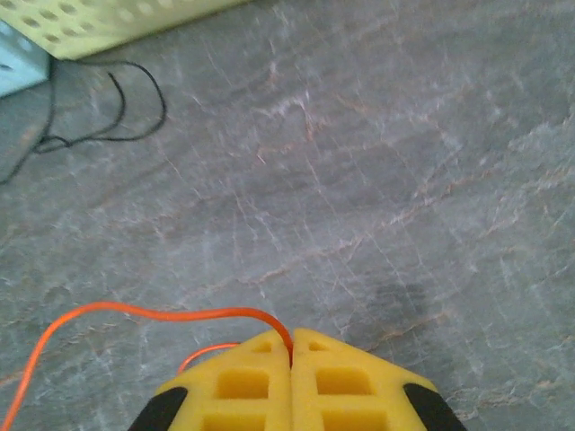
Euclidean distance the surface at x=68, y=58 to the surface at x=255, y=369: 11.4 in.
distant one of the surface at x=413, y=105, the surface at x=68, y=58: The surface at x=68, y=58.
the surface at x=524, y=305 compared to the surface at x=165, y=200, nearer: The surface at x=524, y=305.
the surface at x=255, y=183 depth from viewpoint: 7.8 in.
